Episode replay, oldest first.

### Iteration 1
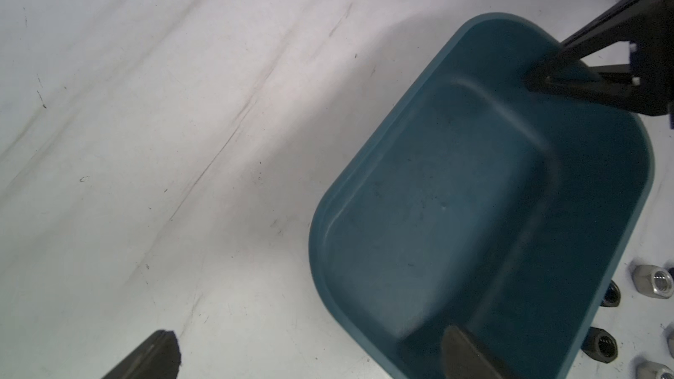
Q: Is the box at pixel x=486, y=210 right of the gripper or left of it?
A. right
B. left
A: A.

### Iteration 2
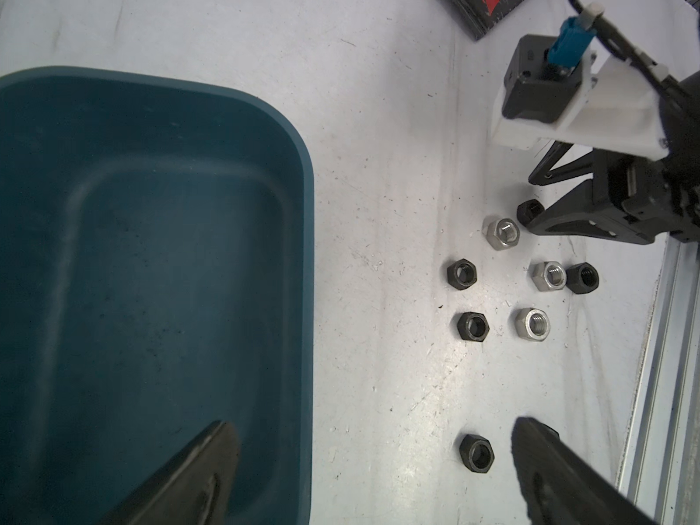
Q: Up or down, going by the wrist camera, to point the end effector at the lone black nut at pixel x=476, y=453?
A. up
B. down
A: B.
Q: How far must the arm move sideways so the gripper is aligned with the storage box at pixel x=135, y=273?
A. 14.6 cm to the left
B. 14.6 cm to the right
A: A.
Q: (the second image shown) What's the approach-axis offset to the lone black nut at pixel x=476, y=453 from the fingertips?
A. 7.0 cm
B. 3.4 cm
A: A.
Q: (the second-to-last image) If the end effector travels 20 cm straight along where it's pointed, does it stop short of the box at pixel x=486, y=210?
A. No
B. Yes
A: A.
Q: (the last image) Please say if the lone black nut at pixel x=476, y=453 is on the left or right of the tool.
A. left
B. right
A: B.
